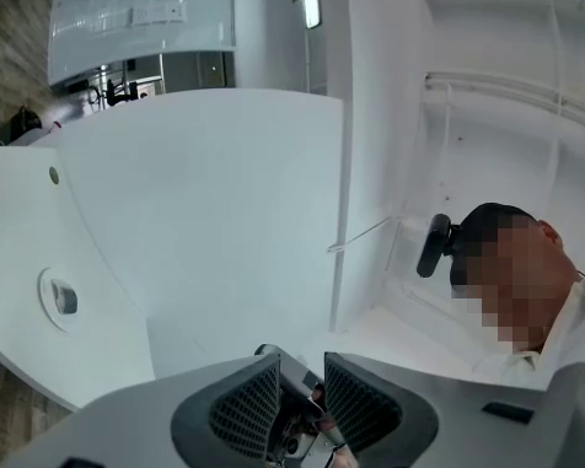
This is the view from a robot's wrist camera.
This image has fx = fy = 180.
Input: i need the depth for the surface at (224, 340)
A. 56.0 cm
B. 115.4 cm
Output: B
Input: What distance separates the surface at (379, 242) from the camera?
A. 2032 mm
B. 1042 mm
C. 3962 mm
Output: A
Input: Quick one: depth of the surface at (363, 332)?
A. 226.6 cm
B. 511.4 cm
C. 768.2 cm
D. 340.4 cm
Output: A
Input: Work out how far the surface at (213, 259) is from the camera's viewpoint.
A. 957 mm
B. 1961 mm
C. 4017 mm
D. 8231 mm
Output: A
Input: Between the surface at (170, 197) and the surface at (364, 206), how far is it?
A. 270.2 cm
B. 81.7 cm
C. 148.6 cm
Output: C
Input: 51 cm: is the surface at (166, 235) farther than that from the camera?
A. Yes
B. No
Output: A
